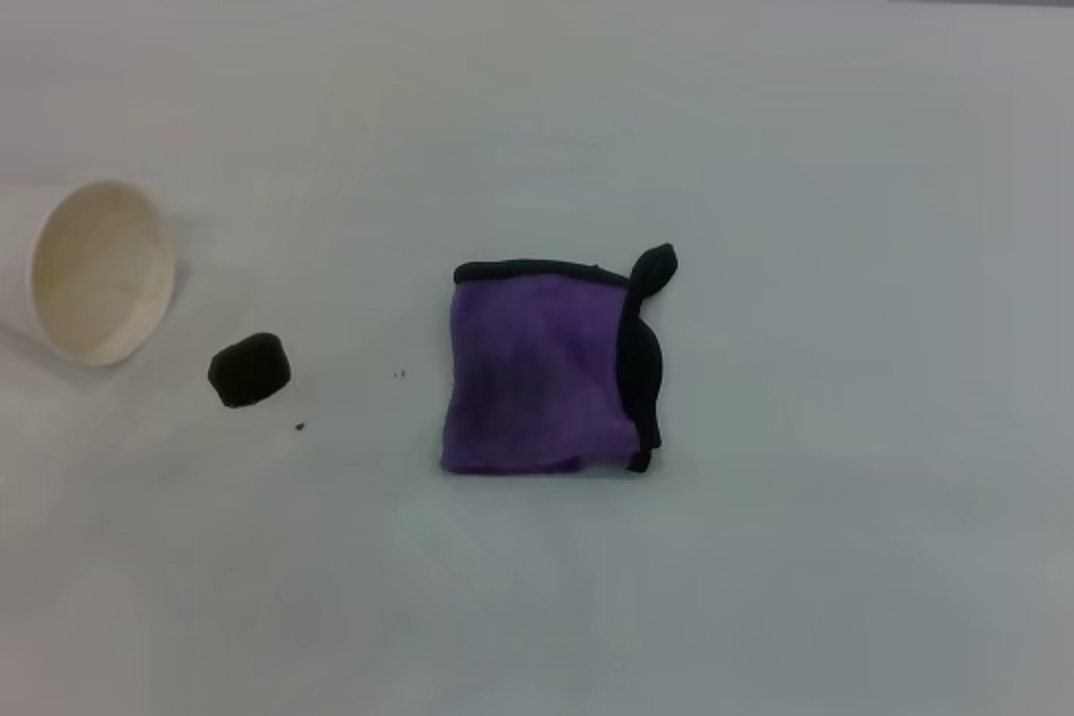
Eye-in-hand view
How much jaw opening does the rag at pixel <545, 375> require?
About 10.4 centimeters, judging by the image.
